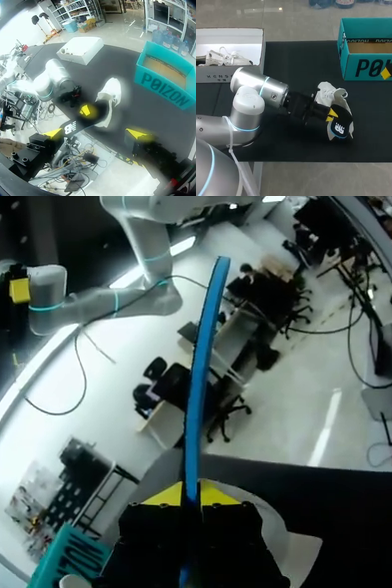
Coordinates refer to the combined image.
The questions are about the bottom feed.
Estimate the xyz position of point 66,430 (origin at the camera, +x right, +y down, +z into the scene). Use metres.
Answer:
(-1.871, 0.525, 2.593)

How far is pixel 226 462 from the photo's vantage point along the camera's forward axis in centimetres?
36.3

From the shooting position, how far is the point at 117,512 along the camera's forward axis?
8.593ft

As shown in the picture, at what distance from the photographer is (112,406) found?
289.5 centimetres

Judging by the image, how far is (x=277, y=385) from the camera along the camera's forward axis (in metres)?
2.09

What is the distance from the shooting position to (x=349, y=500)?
131 millimetres

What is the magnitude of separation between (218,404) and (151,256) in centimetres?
211.1

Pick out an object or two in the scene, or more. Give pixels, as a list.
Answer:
- insole (199, 388)

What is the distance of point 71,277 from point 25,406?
2.14 metres

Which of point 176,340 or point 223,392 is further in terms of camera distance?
point 176,340

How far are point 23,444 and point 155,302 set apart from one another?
3.16m

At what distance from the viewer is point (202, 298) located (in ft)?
12.72

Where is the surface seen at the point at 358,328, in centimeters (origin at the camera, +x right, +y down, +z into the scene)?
(147.0, -60.2, 142.6)

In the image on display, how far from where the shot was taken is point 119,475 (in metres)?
2.66

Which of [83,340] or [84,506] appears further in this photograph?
[83,340]

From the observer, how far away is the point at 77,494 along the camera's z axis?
83.07 inches

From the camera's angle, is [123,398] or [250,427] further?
[123,398]

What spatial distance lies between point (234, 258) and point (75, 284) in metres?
3.46
